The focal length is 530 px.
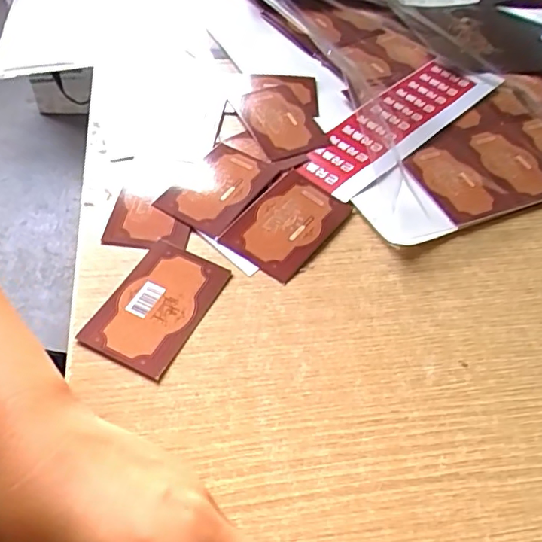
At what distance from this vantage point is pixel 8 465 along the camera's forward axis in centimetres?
18.0

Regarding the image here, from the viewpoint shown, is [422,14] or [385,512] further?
[422,14]

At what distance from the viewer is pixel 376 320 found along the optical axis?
318 millimetres

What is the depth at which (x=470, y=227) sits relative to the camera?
14.62 inches

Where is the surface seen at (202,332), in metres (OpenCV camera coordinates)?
(-0.039, 0.035, 0.307)

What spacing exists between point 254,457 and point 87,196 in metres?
0.217

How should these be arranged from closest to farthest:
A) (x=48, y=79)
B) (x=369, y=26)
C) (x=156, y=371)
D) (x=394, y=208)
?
(x=156, y=371) → (x=394, y=208) → (x=369, y=26) → (x=48, y=79)

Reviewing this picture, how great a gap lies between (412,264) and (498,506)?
150 mm

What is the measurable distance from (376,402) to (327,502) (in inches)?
2.33

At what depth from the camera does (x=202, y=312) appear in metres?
0.315

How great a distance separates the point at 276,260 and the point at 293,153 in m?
0.107

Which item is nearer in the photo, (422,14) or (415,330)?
(415,330)

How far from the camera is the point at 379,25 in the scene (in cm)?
53.6

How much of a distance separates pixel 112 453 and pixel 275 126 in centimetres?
29.5

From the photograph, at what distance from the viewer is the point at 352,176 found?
1.292 feet

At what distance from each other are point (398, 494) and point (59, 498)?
15.7 centimetres

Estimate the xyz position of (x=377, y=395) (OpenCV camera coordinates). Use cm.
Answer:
(5.8, 6.7, 28.8)

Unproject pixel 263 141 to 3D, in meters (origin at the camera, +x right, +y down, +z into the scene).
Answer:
(-0.006, -0.100, 0.413)

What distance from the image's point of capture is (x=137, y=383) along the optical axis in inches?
11.18

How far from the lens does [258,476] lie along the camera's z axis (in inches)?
10.15

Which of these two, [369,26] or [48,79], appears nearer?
[369,26]

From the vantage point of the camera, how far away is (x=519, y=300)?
13.20 inches

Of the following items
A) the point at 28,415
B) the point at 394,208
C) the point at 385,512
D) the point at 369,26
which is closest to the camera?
the point at 28,415
